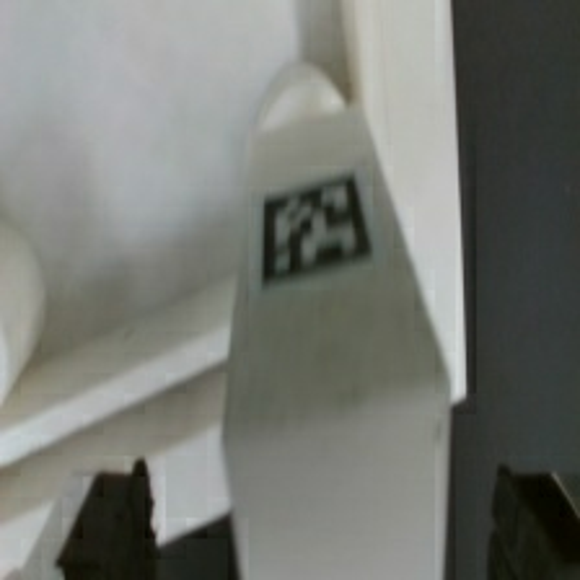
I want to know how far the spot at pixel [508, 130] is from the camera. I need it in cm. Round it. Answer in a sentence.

I'd say 16 cm.

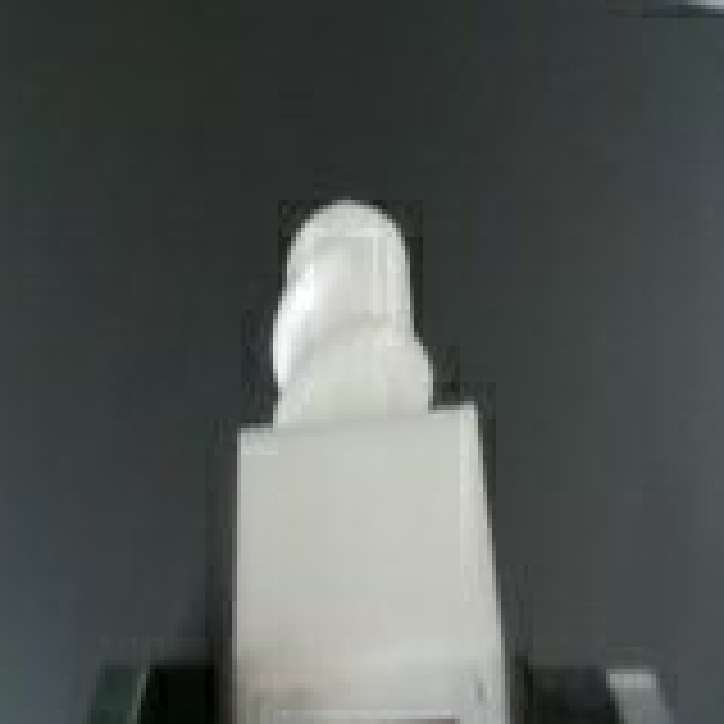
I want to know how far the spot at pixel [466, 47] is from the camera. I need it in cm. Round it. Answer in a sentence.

I'd say 24 cm.

